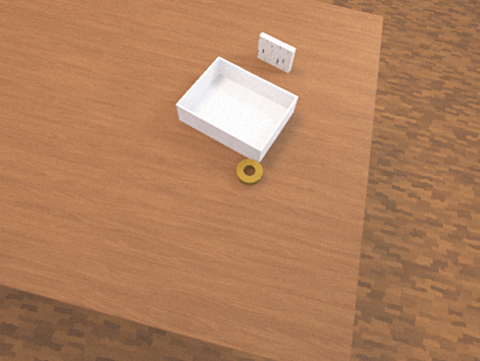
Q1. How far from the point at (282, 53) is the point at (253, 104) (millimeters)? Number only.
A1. 181

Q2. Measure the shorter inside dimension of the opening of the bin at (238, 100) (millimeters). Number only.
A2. 201

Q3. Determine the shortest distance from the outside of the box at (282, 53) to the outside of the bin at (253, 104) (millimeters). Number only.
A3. 126

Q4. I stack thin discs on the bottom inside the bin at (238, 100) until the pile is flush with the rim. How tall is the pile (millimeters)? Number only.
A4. 65

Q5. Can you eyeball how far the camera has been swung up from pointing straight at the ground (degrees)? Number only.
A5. 25

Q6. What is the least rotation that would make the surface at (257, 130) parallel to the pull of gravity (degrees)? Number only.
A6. 90

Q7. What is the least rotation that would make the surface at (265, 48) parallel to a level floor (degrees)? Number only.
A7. 90

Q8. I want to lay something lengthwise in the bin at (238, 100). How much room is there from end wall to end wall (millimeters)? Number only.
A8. 256

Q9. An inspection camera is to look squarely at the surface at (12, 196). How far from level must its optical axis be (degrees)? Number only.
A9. 90

